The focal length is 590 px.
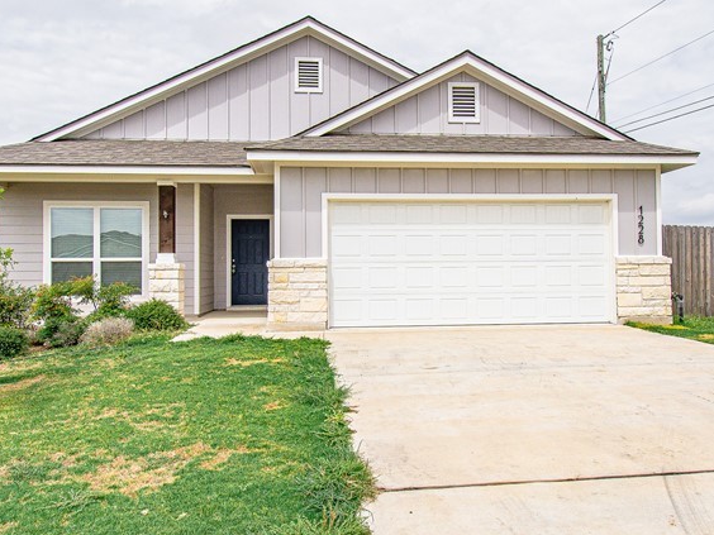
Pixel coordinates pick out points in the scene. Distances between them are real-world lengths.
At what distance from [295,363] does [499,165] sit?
5.48m

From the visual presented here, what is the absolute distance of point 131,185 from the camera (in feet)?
40.9

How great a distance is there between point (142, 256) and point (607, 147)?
9.43 meters

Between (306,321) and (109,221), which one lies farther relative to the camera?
(109,221)

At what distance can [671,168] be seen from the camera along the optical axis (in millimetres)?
10981

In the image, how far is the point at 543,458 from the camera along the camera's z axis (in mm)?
3984

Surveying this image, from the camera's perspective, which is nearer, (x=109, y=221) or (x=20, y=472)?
(x=20, y=472)

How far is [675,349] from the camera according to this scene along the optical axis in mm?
8052

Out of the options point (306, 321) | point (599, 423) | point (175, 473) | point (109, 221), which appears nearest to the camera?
point (175, 473)

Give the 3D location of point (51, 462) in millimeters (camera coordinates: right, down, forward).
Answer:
(-2094, 1341, 4149)

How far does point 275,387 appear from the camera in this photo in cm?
611

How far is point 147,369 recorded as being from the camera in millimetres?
7224

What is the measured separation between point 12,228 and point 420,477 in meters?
11.4

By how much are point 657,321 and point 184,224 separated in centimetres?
950

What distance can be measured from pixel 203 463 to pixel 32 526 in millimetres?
1067

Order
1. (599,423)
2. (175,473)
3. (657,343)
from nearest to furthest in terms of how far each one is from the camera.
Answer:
1. (175,473)
2. (599,423)
3. (657,343)

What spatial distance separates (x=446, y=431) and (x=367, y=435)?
24.4 inches

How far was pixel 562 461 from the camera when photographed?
393 centimetres

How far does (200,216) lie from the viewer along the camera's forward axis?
495 inches

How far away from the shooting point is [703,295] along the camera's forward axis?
12.4 m

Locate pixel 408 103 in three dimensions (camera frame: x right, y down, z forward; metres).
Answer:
(1.03, -3.23, 11.57)

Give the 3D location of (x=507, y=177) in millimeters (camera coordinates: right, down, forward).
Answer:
(2756, -1641, 10691)

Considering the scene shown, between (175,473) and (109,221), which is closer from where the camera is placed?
(175,473)
